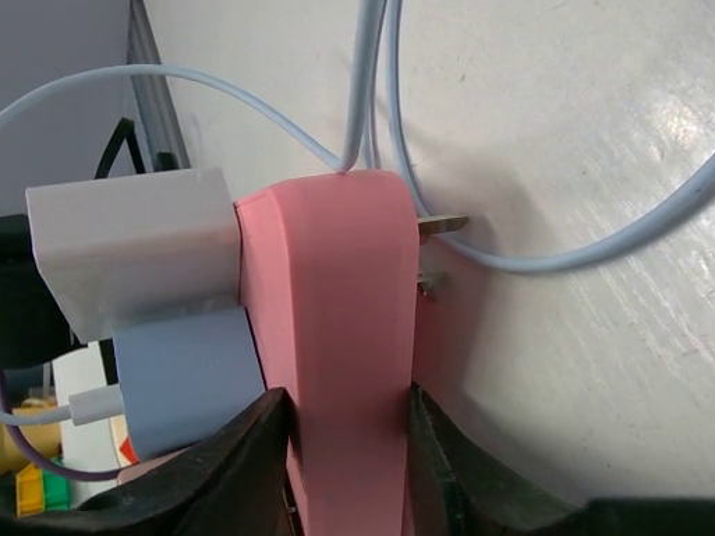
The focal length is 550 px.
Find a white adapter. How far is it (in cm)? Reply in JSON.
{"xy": [133, 251], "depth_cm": 15.4}
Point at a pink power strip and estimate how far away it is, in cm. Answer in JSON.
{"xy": [343, 321], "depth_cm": 12.2}
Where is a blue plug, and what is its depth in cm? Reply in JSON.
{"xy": [180, 376], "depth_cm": 16.9}
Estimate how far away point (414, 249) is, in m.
0.120
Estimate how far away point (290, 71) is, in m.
0.221
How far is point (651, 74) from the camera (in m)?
0.092
